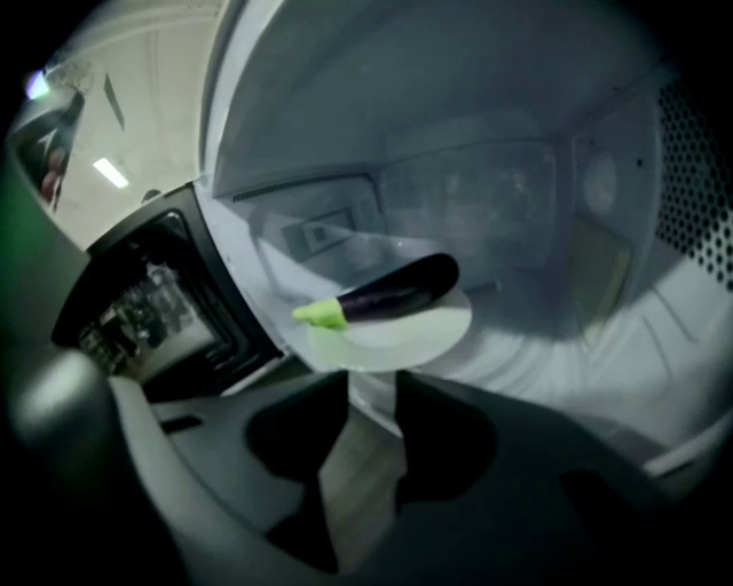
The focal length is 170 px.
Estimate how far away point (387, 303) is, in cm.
14.6
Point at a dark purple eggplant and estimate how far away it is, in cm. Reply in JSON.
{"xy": [396, 295], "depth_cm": 14.3}
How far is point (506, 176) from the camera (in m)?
0.155
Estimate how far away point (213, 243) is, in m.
0.138
